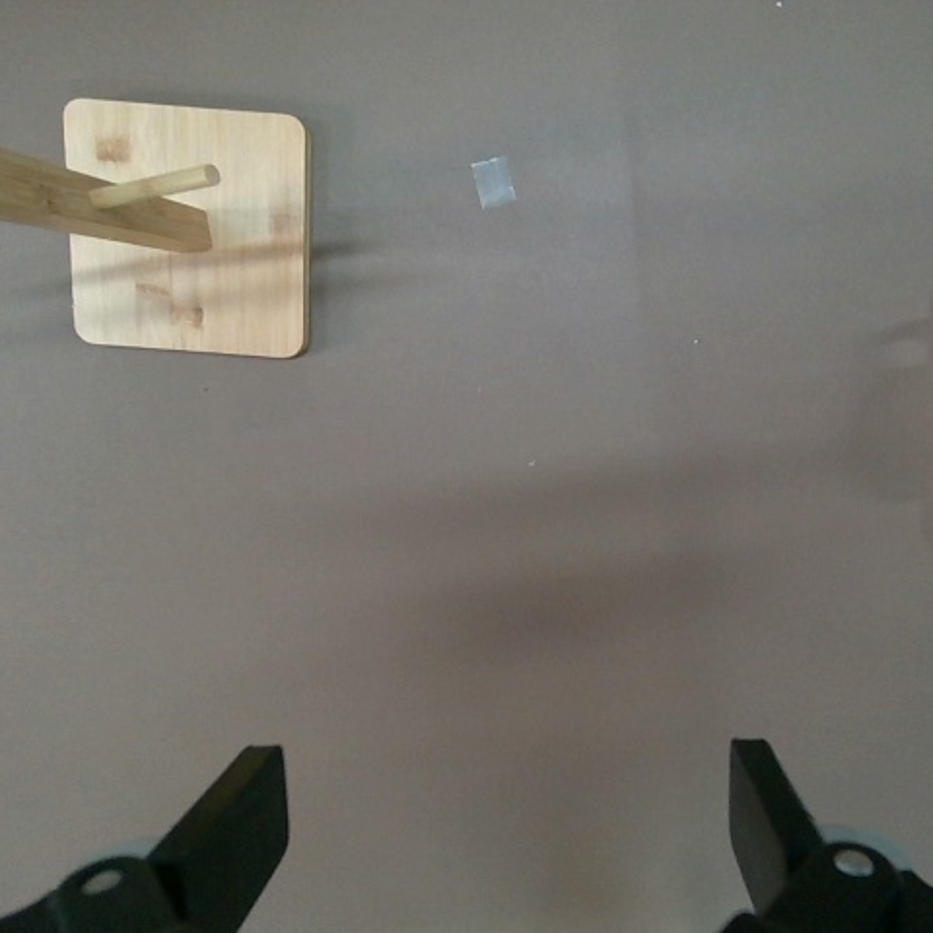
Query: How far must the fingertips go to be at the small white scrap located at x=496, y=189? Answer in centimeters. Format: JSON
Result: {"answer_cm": 43.0}
